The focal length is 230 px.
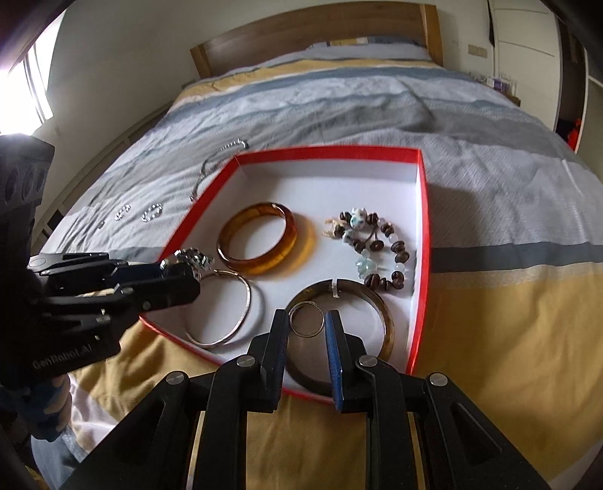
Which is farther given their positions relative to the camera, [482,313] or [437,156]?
[437,156]

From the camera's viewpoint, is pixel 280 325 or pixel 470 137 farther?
pixel 470 137

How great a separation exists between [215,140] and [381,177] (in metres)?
0.384

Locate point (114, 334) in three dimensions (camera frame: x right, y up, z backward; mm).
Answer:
(-86, -34, -72)

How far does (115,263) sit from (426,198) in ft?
0.717

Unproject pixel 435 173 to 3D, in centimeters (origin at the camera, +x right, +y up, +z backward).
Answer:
(13.4, 8.6, -20.5)

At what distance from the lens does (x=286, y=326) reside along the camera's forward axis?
0.344 feet

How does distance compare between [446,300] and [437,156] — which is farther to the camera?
[437,156]

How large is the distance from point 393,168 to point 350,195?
0.052 meters

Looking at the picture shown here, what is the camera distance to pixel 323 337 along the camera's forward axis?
143mm

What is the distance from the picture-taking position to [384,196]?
0.201 metres

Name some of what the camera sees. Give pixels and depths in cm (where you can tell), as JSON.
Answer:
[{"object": "small silver ring", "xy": [307, 320]}, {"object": "bead bracelet", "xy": [381, 248]}, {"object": "red box", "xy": [423, 225], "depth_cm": 14.0}, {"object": "wooden headboard", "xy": [312, 34]}, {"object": "amber bangle", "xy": [279, 256]}, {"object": "silver chain bracelet", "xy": [214, 158]}]

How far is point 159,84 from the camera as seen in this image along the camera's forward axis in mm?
1362

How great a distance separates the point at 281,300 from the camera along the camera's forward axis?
0.552 ft

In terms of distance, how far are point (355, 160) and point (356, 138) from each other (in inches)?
2.96

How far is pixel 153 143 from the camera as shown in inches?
25.37

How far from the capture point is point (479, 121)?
0.896 feet

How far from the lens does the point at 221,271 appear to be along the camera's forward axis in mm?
195
